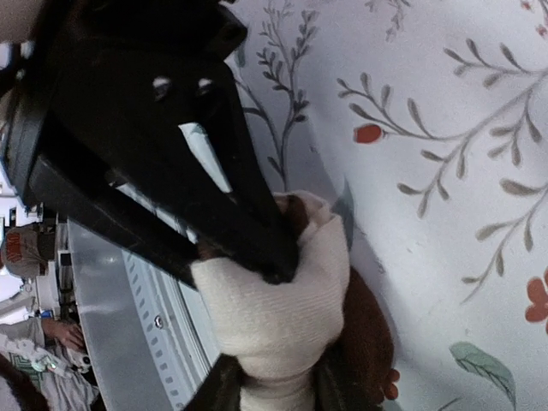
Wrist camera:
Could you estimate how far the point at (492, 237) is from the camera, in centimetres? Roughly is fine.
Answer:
7 cm
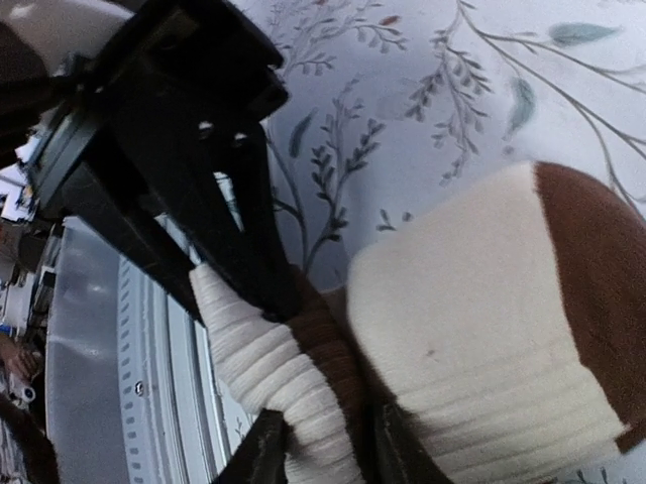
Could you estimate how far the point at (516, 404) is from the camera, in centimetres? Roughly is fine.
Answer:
7 cm
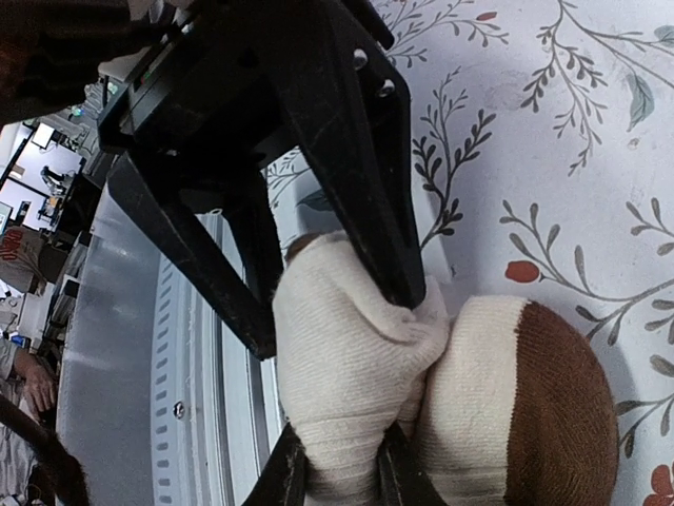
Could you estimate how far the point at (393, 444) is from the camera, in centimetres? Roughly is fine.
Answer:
8 cm
